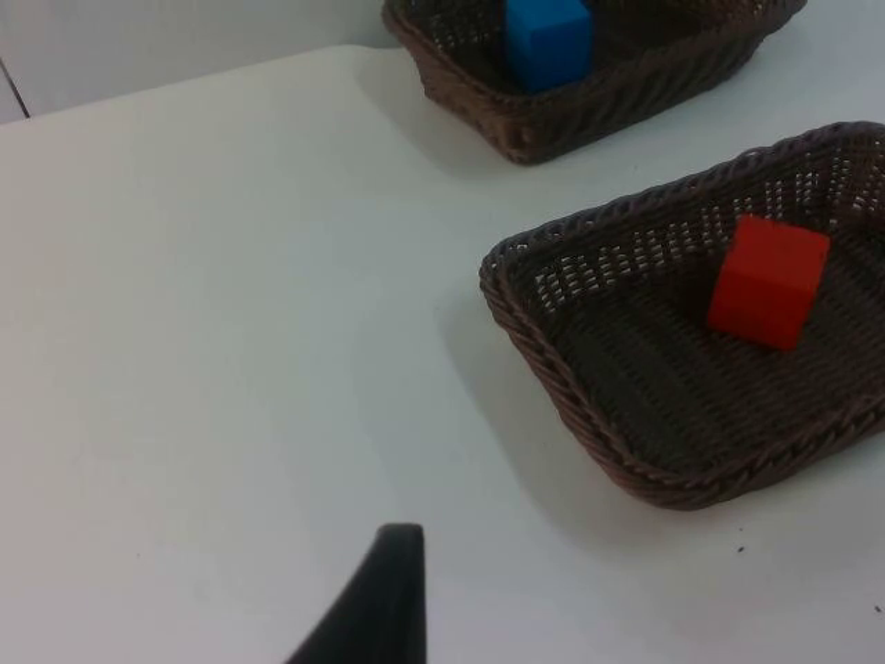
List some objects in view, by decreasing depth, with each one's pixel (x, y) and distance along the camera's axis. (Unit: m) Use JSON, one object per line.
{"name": "blue cube", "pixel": [548, 42], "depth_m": 0.634}
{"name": "brown wicker basket", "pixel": [653, 56], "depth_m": 0.598}
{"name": "brown wicker basket", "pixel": [606, 306], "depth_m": 0.519}
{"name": "red cube", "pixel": [769, 280], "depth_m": 0.461}

